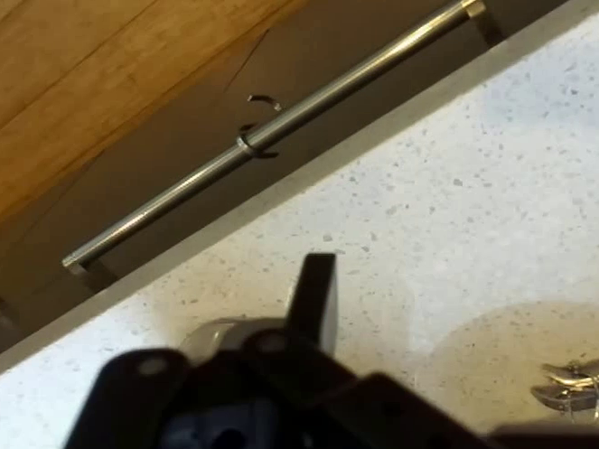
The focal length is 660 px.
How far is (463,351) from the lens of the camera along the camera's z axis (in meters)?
0.377

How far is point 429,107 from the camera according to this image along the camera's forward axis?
30.9 centimetres

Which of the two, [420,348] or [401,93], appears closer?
[401,93]

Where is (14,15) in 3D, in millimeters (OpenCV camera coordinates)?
(-530, -395, 1331)

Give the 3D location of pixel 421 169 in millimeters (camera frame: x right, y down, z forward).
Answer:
(59, -27, 318)

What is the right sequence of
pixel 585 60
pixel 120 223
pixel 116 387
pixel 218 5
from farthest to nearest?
1. pixel 218 5
2. pixel 120 223
3. pixel 585 60
4. pixel 116 387

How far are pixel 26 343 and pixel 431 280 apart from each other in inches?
10.54

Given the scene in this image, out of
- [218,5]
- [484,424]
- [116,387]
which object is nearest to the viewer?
[116,387]

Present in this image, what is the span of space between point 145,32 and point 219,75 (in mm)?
313

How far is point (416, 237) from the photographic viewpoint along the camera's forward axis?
339 millimetres

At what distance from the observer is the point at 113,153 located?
3.737 ft

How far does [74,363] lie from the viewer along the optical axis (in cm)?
43.1

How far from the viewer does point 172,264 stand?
0.385m

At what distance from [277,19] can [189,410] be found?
1.206 meters

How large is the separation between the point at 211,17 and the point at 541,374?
41.30 inches

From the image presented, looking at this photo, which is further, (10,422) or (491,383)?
(10,422)

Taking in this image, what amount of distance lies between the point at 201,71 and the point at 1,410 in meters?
0.955

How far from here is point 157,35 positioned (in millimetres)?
1301

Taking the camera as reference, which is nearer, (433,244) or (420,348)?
(433,244)

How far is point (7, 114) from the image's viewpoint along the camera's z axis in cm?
145.4

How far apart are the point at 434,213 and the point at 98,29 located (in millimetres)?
1141

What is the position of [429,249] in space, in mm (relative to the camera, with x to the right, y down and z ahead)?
(68, 13, 342)

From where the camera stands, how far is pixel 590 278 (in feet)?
1.100
